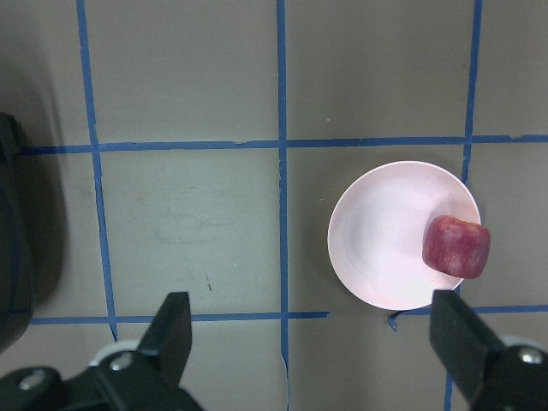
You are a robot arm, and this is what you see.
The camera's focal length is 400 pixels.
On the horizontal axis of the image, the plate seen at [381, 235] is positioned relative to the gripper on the right.
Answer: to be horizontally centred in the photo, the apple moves left.
